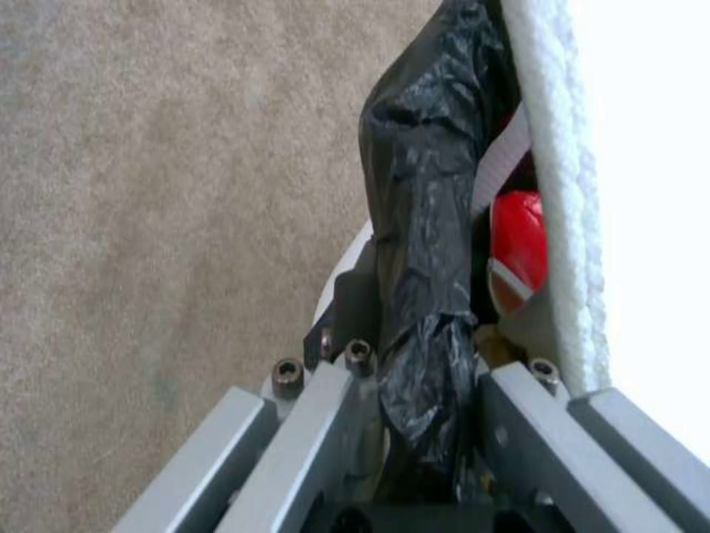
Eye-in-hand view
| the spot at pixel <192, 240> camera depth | 38 cm |
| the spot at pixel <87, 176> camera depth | 36 cm |
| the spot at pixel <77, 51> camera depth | 39 cm |
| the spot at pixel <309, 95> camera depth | 50 cm |
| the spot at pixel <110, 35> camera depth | 41 cm |
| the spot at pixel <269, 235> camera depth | 42 cm |
